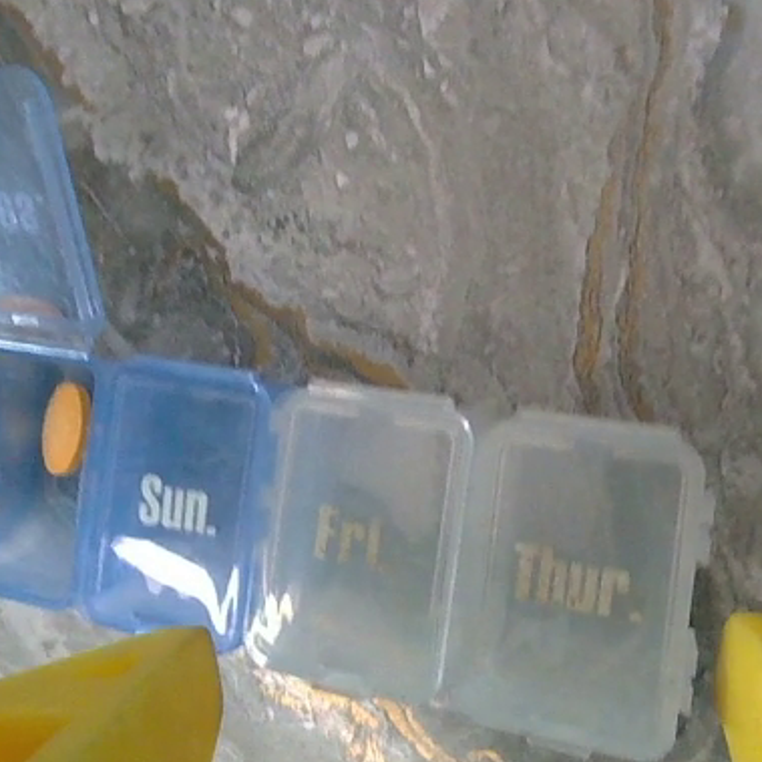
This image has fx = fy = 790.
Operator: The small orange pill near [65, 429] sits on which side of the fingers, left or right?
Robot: Left
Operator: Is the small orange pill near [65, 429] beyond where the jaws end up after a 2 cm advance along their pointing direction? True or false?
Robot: True
